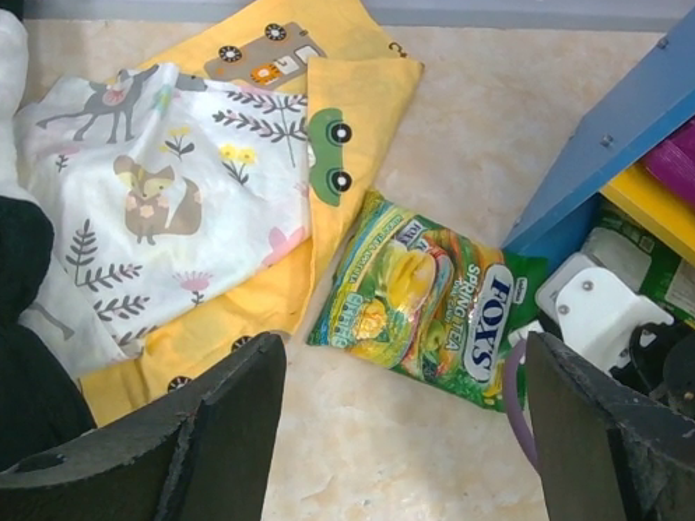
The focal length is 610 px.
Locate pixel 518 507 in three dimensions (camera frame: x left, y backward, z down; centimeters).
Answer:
(-12.7, -43.6, 18.5)

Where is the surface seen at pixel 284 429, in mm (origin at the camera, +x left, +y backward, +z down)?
(43, -421, 117)

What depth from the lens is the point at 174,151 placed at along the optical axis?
0.453m

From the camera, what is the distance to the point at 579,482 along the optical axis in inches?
3.89

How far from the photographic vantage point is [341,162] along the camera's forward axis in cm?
49.2

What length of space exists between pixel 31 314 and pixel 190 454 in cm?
33.9

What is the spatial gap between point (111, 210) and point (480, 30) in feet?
1.349

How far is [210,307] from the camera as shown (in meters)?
0.432

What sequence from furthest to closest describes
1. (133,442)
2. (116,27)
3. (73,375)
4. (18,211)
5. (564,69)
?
(564,69), (116,27), (73,375), (18,211), (133,442)

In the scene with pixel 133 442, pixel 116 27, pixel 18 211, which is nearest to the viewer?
pixel 133 442

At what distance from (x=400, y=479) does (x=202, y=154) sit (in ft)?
0.911

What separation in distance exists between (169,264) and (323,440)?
0.527ft

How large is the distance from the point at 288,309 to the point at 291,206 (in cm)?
8.1

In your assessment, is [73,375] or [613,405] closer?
[613,405]

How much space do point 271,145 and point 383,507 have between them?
0.285 m

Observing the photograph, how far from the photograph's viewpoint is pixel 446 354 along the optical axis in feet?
1.467

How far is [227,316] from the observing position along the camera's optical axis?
433mm

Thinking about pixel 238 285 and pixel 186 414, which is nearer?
pixel 186 414

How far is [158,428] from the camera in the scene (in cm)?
8.9

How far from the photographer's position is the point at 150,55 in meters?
0.511

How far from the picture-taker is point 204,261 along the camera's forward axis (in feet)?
1.410

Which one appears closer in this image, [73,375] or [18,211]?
[18,211]

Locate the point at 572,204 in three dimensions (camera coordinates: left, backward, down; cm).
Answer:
(-16.1, -41.9, -4.0)
